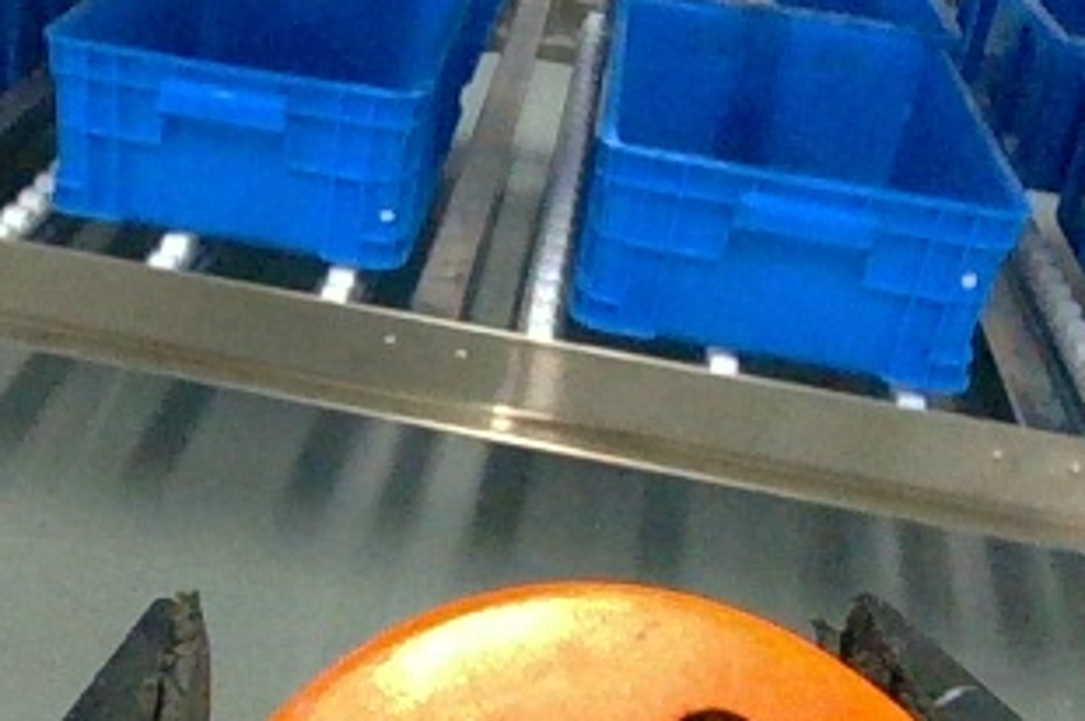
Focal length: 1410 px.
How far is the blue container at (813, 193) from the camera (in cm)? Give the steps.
True span ≈ 32.5 cm
Edges: (596, 157), (1021, 228)
Span in pixels = sqrt((1021 - 596)^2 + (228 - 157)^2) = 431 px
Depth = focal length * true span / span in pixels = 1410 * 32.5 / 431 = 106.3 cm
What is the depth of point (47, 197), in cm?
129.1
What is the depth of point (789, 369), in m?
1.16
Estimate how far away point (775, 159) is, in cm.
150.8
